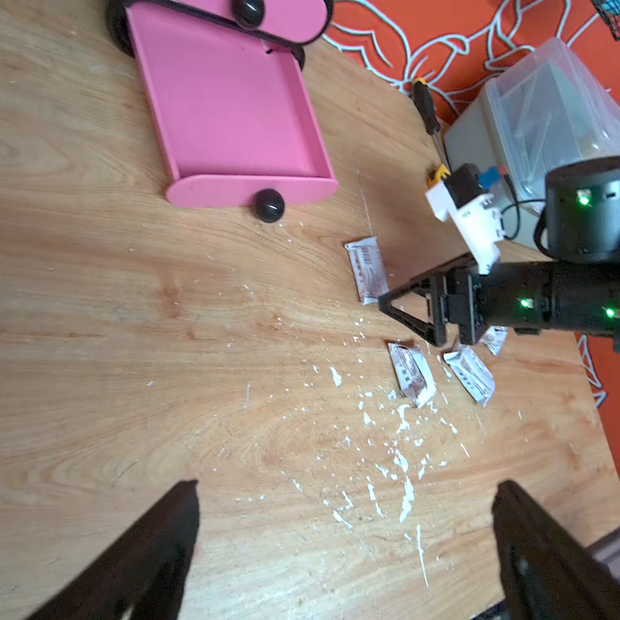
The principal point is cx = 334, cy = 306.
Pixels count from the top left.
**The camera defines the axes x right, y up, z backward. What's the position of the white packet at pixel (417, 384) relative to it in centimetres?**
(8.3, -8.4, -37.5)

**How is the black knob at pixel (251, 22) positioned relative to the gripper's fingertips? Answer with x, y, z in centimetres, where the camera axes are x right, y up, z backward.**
(-8.2, 29.1, -22.4)

